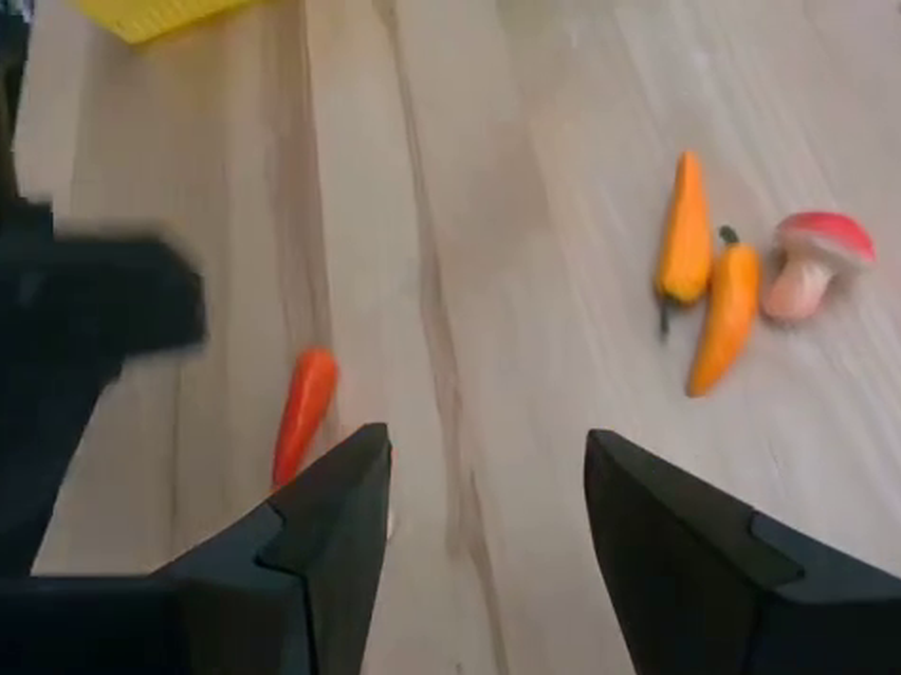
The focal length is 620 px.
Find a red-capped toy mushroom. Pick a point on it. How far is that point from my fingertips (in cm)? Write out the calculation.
Where the fingertips would meet: at (496, 450), depth ≈ 10.9 cm
Red-capped toy mushroom: at (826, 245), depth ≈ 18.2 cm
Forward = object depth − fingertip depth = 18.2 − 10.9 = 7.3 cm
Right of the fingertips ≈ 10.5 cm
Down from the fingertips ≈ -4.8 cm
Straight-line distance = √(forward² + right² + down²) = √(7.3² + 10.5² + (-4.8)²) = 13.7 cm
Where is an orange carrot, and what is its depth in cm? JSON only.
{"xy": [315, 372], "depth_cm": 22.9}
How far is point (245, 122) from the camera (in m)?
0.300
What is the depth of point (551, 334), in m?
0.220
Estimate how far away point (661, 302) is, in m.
0.213
